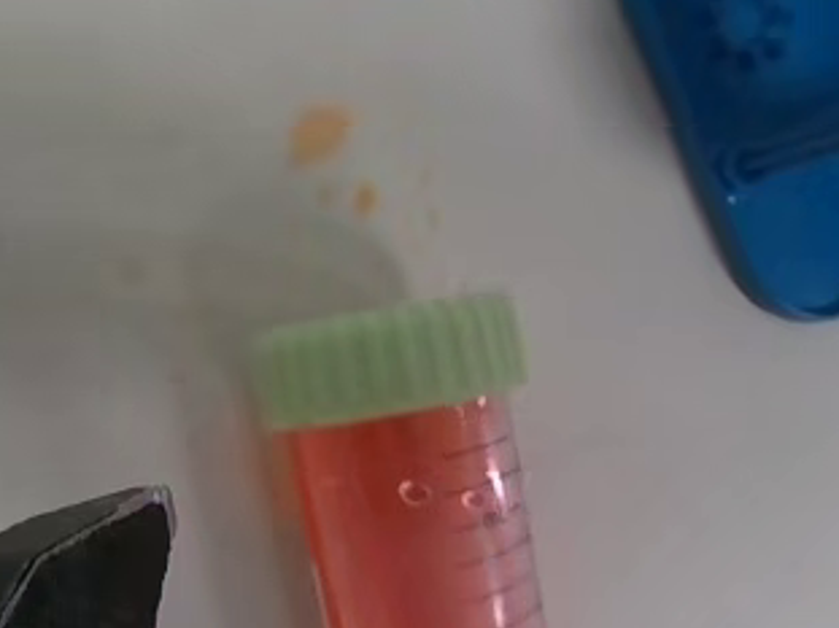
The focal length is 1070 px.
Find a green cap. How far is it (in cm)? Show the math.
Location: (406, 359)
Edge pixels: (256, 385), (519, 338)
Size in pixels = √((519 − 256)² + (385 − 338)²) = 267 px
Actual size ≈ 3.2 cm
Distance from the camera = focal length × actual size / size in pixels = 1070 × 3.2 / 267 = 12.8 cm
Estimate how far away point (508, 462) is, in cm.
13.6
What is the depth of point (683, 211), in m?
0.17
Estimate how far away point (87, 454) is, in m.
0.13
